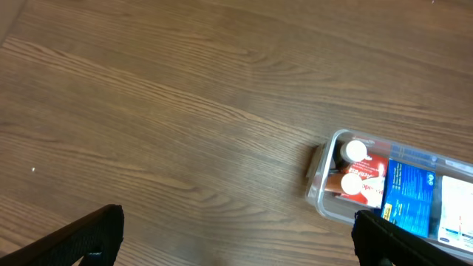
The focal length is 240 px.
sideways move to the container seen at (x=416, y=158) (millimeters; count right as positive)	284
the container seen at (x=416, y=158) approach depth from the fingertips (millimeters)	251
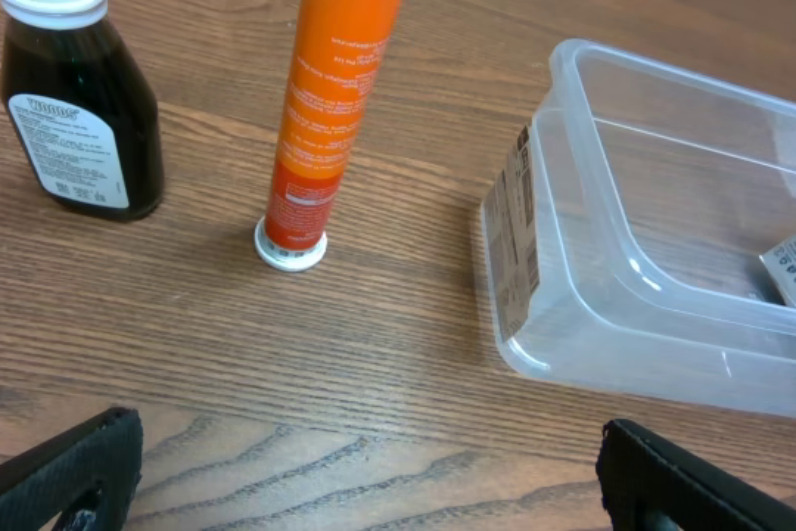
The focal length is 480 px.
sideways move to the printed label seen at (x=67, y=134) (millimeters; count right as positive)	-107
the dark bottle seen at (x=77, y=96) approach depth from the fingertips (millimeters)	95
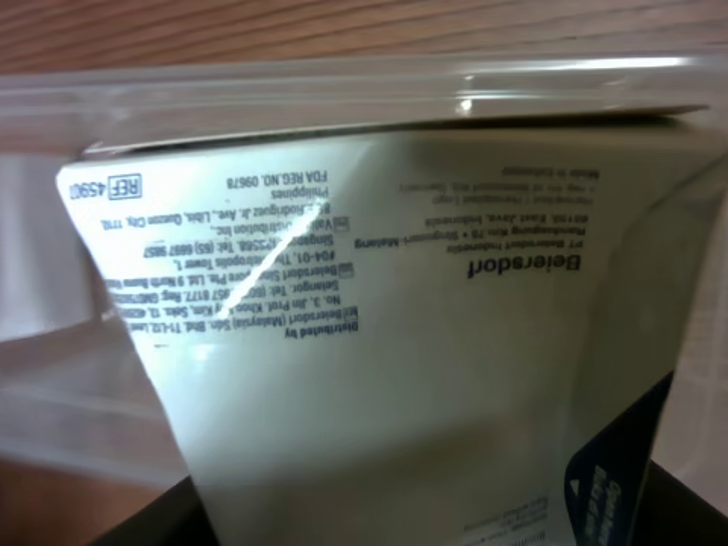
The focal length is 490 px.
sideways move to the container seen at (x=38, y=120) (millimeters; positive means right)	-217
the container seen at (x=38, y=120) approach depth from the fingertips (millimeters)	208
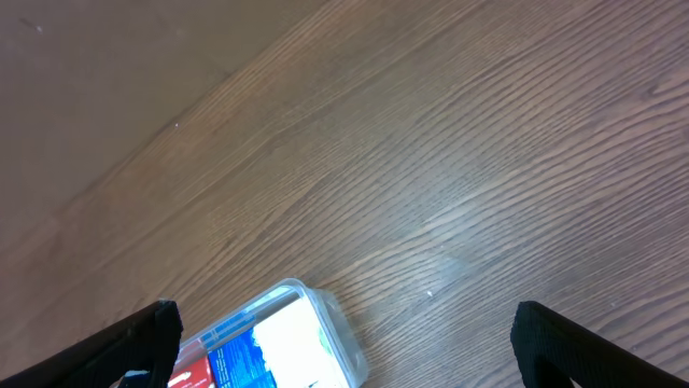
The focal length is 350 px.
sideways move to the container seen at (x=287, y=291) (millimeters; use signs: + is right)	-60
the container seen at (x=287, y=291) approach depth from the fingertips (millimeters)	232
